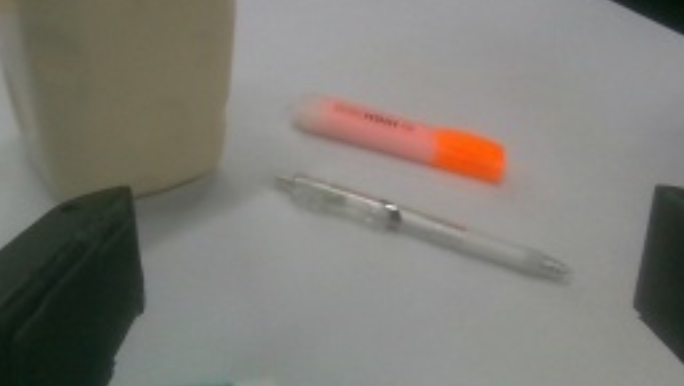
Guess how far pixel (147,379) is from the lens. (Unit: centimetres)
20.0 centimetres.
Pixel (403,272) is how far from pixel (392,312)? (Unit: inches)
0.9 inches.
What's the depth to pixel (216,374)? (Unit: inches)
8.2 inches.
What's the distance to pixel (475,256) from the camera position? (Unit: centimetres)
27.7 centimetres.
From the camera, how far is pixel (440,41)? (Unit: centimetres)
44.0 centimetres.
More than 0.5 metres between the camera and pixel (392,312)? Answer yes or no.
No.
